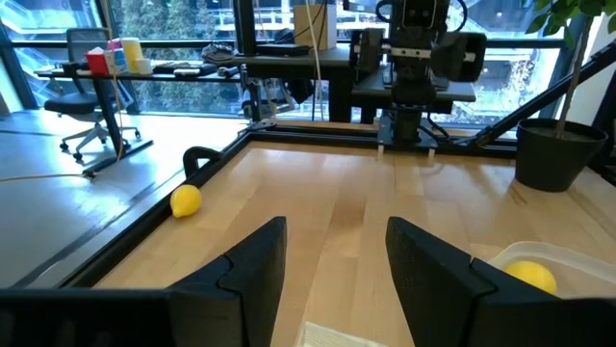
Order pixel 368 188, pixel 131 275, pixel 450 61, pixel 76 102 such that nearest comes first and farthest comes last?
pixel 131 275 → pixel 450 61 → pixel 368 188 → pixel 76 102

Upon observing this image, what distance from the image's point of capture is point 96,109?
8.441 feet

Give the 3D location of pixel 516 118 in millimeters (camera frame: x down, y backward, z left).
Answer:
(-121, -636, -423)

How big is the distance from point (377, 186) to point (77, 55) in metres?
3.029

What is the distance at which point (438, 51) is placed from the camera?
1.386ft

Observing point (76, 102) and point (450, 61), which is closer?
point (450, 61)

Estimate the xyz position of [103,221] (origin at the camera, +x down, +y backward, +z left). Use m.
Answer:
(0.266, -1.856, 1.246)

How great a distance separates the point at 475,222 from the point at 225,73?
173.6cm

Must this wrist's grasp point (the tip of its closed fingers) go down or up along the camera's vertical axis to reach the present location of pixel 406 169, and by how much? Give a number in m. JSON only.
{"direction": "up", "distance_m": 0.034}

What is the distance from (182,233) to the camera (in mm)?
434

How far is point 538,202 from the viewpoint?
0.498 m

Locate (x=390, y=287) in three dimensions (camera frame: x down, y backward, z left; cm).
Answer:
(12.3, -34.5, -8.8)

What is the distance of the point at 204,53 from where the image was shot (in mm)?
2180

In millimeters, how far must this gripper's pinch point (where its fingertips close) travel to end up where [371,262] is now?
292

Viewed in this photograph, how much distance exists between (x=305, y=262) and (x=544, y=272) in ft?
0.815

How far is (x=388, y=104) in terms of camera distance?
36.75 inches

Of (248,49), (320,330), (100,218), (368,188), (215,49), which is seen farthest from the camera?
(215,49)

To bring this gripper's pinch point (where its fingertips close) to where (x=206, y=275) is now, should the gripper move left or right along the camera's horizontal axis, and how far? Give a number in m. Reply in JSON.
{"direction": "left", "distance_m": 0.032}

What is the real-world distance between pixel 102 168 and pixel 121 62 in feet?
3.156

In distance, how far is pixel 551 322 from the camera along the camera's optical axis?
0.042 meters

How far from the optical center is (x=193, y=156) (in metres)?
0.612

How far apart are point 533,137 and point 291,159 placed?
43.4 cm

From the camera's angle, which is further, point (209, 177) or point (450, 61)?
point (209, 177)

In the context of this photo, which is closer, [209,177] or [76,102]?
[209,177]

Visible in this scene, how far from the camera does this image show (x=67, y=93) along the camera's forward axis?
277.3 cm

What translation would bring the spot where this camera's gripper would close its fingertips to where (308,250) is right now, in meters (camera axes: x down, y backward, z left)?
(0.075, -0.293, 0.013)

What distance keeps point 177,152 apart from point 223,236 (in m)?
2.568
